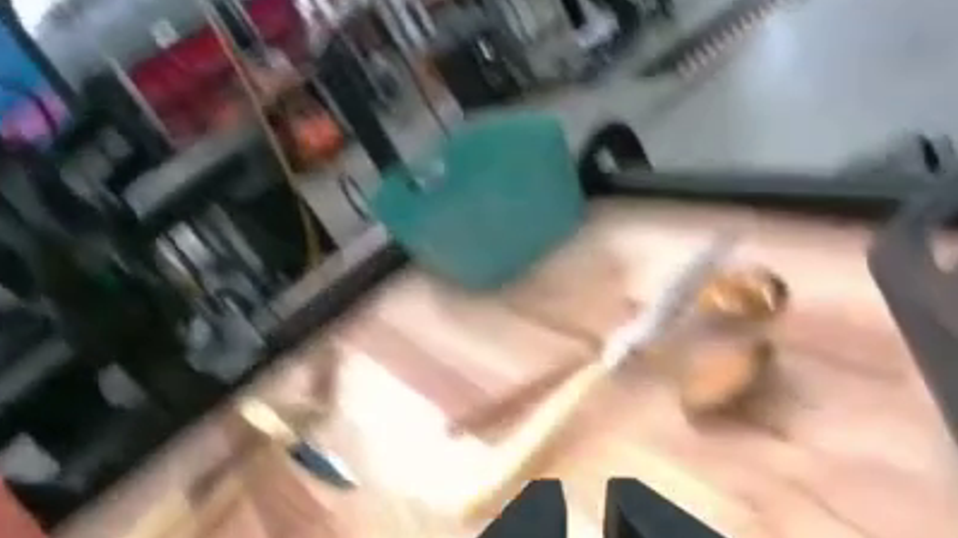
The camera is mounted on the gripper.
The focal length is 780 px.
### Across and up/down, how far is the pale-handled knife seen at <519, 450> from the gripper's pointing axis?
10 millimetres left, 126 millimetres down

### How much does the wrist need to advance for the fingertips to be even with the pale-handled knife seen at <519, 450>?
around 279 millimetres

